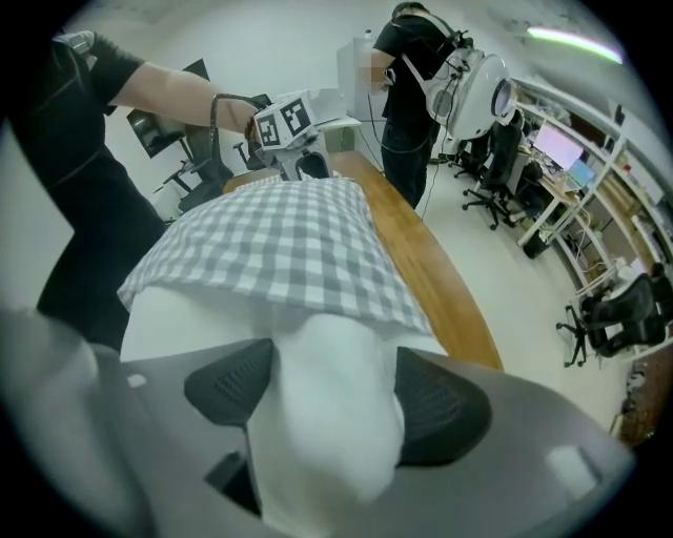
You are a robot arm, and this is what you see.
farther from camera (the spot at pixel (480, 253) vs the spot at pixel (354, 136)) - The spot at pixel (354, 136).
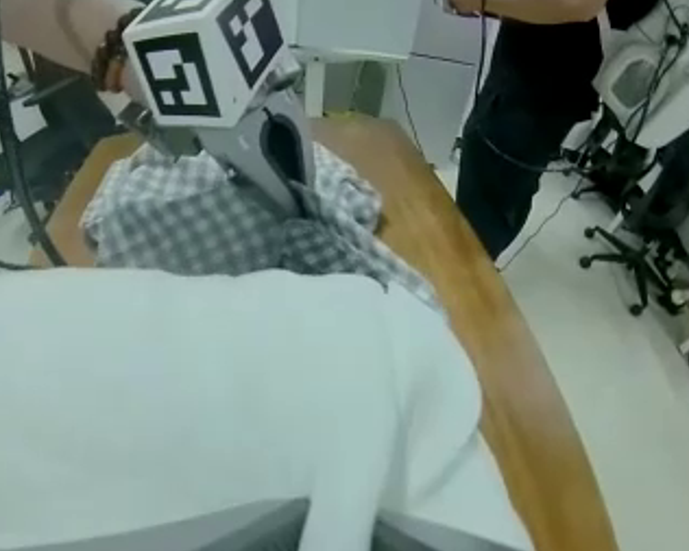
farther from camera (the spot at pixel (321, 144) vs the spot at pixel (520, 151)) - The spot at pixel (520, 151).
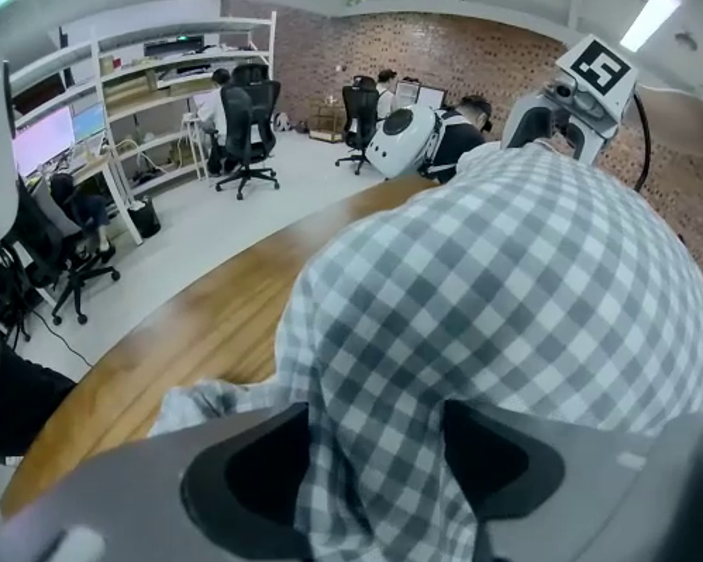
farther from camera (the spot at pixel (268, 134) vs the spot at pixel (313, 119)) - The spot at pixel (313, 119).
